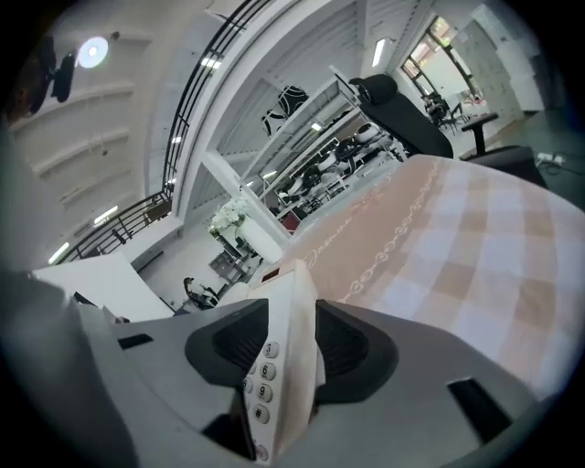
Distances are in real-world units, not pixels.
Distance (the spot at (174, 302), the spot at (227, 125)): 4.77 m
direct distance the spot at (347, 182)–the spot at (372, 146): 3.48 m
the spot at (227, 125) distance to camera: 1.68 m
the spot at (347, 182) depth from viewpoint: 4.37 m
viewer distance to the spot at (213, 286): 4.18 m
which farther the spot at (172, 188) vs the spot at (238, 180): The spot at (172, 188)
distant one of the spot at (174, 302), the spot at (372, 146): The spot at (174, 302)
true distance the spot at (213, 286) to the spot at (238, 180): 3.84 m
